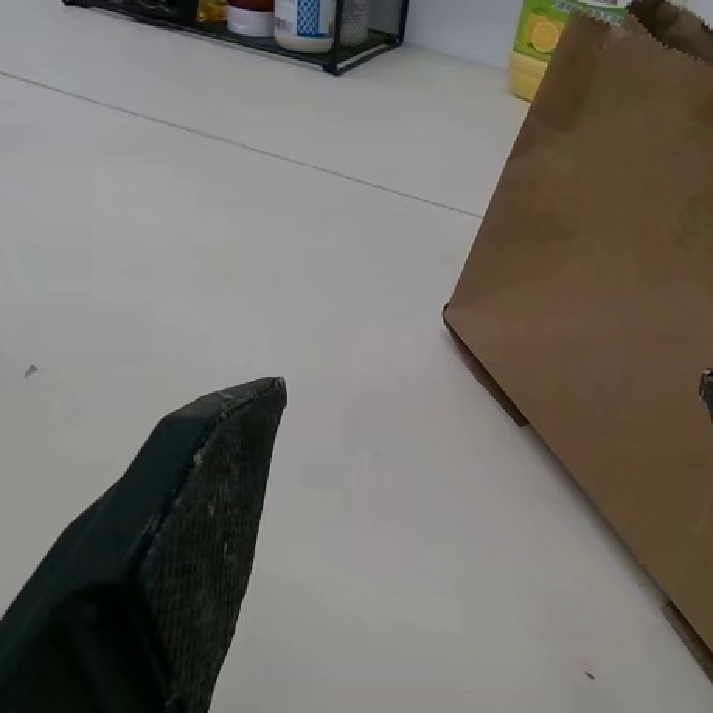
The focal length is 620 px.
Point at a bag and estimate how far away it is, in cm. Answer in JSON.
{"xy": [690, 222], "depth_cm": 16.3}
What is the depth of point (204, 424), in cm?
7.6
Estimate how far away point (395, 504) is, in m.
0.189
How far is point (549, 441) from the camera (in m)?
0.211
